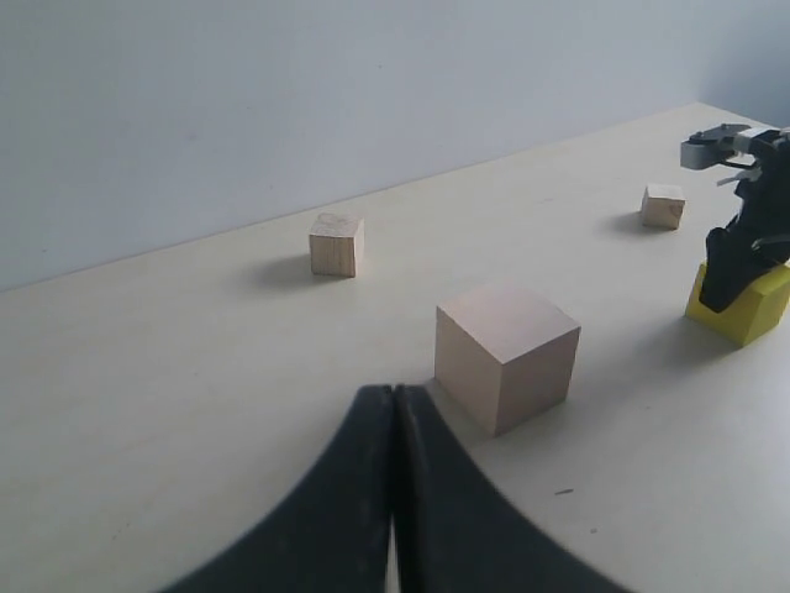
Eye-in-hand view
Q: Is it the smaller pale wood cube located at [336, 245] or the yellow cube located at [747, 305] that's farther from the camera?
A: The smaller pale wood cube
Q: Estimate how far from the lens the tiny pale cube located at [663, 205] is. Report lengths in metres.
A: 0.724 metres
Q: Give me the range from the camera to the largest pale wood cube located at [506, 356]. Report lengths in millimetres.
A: 434 millimetres
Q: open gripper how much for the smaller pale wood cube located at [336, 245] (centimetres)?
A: 5.8 centimetres
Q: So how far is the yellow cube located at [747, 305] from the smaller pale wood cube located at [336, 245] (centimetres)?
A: 38.7 centimetres
